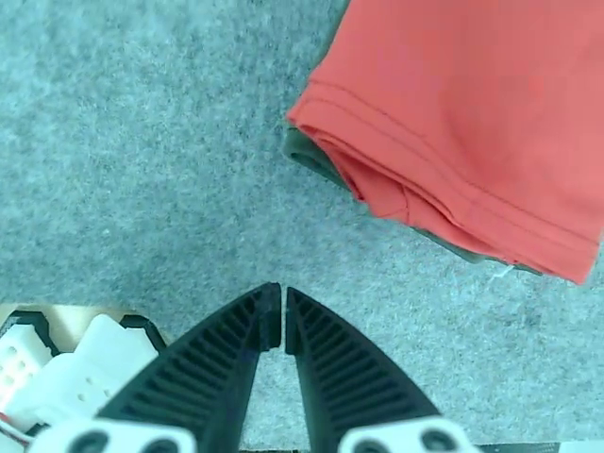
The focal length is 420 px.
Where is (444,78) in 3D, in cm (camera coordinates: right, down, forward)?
(5.5, -6.1, 17.6)

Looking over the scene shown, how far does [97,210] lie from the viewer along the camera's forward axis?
0.222 metres

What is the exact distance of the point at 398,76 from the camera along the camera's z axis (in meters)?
0.170

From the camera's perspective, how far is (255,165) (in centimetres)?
23.4

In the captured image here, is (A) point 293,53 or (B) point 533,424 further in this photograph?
(B) point 533,424

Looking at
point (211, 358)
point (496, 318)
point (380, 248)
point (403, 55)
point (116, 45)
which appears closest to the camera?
point (211, 358)

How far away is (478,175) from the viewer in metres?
0.186

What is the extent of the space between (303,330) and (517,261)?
0.441ft

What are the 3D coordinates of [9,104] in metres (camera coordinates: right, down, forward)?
(-0.143, -0.058, 0.202)

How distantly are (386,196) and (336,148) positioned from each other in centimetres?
2.9

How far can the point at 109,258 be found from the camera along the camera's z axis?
0.228 m

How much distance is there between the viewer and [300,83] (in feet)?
0.751

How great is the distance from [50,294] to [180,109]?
0.391ft

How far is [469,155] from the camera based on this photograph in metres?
0.184

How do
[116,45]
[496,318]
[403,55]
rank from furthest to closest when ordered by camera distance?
1. [496,318]
2. [116,45]
3. [403,55]

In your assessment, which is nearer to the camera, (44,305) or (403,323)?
(44,305)

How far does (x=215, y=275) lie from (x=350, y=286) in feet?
0.271

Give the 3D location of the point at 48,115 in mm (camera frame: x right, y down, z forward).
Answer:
(-127, -54, 207)

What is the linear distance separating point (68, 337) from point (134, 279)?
0.165 ft

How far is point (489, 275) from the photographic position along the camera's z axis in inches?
11.26

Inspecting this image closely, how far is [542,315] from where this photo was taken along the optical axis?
0.304 metres

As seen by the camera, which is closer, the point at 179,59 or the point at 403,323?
the point at 179,59

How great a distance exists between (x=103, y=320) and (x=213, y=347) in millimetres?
127
